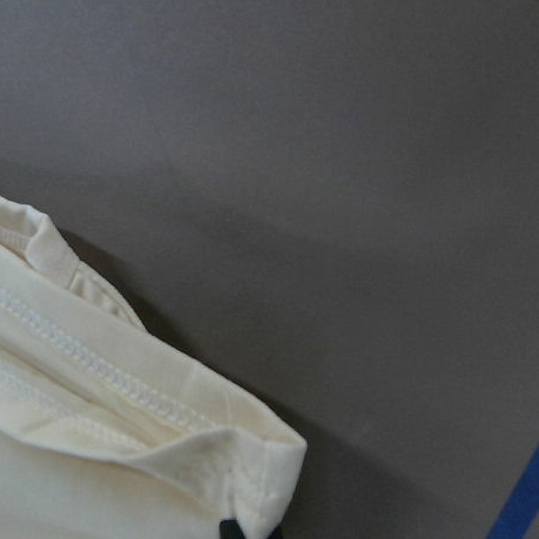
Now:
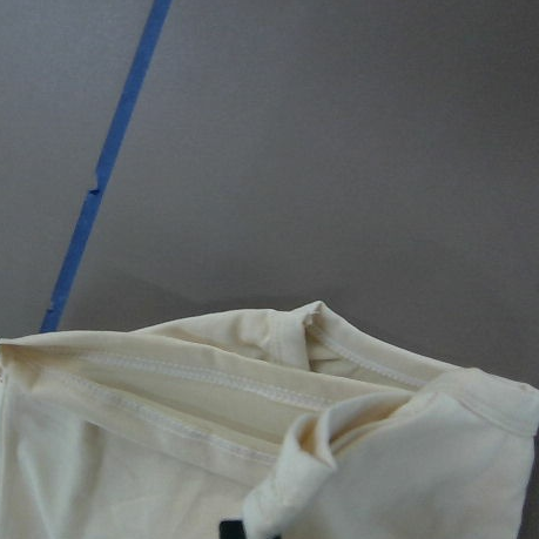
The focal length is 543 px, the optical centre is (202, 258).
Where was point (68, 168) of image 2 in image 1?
out of view
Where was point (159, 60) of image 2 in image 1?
out of view
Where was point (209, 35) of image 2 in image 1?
out of view
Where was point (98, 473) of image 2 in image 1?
out of view
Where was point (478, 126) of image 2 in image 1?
out of view
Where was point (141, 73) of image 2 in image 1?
out of view
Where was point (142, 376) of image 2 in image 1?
out of view
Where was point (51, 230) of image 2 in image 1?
out of view
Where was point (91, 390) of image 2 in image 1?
out of view
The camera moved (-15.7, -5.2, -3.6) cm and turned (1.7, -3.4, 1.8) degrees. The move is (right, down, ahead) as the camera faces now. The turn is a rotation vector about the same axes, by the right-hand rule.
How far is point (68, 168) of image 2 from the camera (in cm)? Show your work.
Same point in image 1: out of view, so can't triangulate
Estimated depth ≈ 31.0 cm
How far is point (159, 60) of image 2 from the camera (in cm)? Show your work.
Same point in image 1: out of view, so can't triangulate
Estimated depth ≈ 29.4 cm
